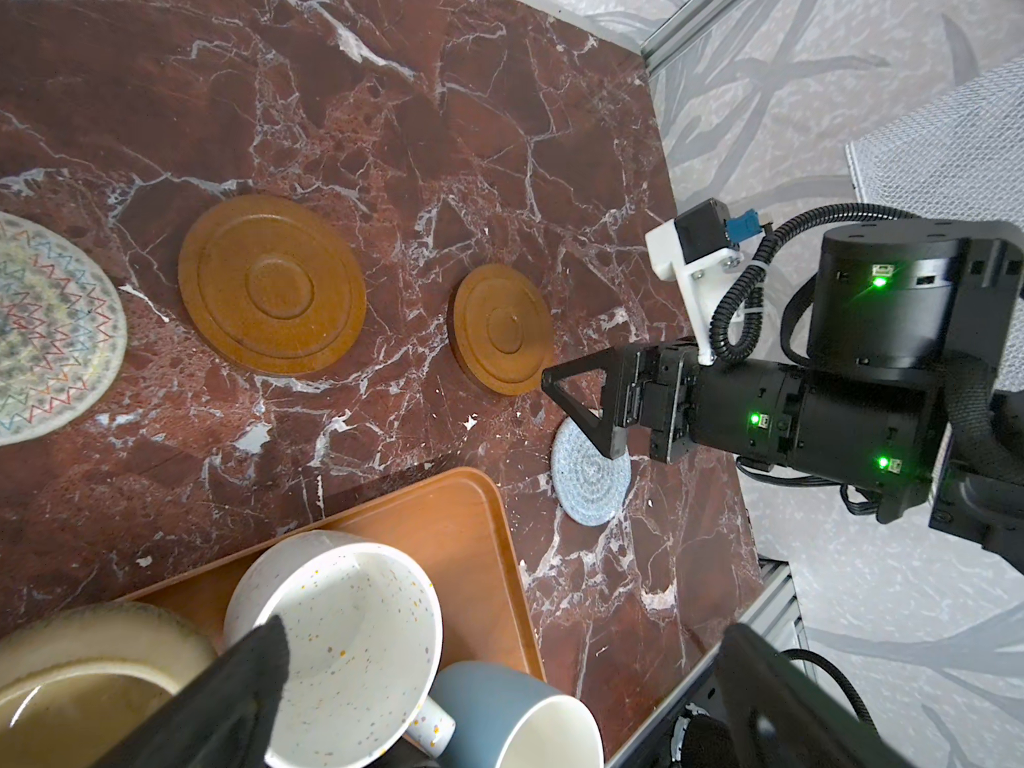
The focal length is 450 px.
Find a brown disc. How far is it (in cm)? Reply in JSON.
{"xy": [271, 274], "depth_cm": 28.6}
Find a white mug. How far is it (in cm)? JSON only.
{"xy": [350, 594], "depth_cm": 28.3}
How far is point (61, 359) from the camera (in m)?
0.22
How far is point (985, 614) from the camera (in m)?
0.50
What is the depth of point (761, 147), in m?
0.59
